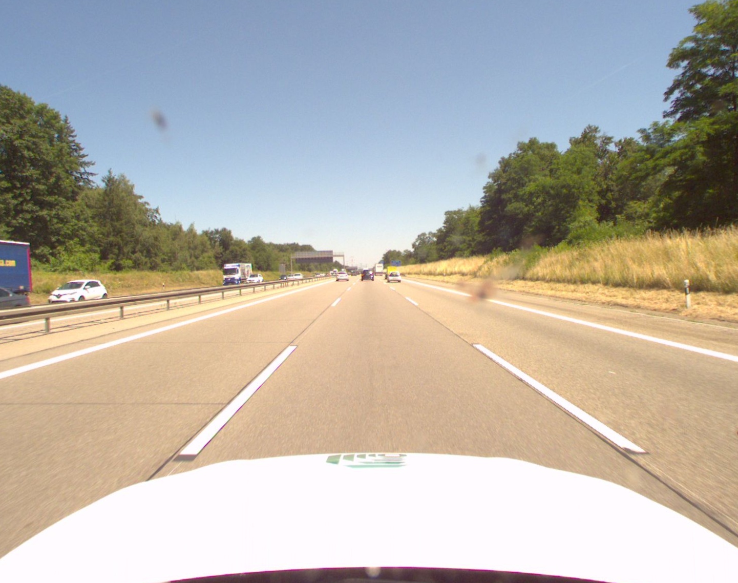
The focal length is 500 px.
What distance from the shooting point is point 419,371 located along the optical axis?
7.50m

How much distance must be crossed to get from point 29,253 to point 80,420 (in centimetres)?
2955

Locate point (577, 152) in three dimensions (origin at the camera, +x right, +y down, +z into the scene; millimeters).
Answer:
(27301, -17949, 64730)

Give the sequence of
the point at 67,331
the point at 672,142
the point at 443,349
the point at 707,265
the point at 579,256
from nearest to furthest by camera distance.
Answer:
the point at 443,349 → the point at 67,331 → the point at 707,265 → the point at 579,256 → the point at 672,142

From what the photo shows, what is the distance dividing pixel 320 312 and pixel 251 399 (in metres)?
12.4

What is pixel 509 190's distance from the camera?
257ft

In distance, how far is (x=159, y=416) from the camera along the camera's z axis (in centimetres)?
531

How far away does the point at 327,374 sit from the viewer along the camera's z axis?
736 centimetres

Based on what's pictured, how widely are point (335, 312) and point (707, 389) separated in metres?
13.4

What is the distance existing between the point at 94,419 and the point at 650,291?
20.8 m

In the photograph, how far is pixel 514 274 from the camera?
4011 centimetres

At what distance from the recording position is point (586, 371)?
7317 mm

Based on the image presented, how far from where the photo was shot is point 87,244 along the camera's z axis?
6942 centimetres

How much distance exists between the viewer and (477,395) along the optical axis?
6.06 metres

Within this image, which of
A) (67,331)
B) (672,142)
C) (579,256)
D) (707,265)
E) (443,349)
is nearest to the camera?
(443,349)

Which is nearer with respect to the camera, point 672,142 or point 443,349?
point 443,349

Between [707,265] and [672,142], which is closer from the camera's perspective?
[707,265]

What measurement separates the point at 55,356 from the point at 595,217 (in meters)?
59.4

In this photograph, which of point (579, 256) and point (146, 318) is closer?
point (146, 318)

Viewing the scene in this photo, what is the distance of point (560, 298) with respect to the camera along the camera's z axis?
81.1 ft

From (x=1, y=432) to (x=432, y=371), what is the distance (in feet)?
17.1

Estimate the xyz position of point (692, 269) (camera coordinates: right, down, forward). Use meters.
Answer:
(12.01, -0.83, 18.63)

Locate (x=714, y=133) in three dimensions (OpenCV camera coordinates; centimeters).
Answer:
(2208, -1001, 3165)
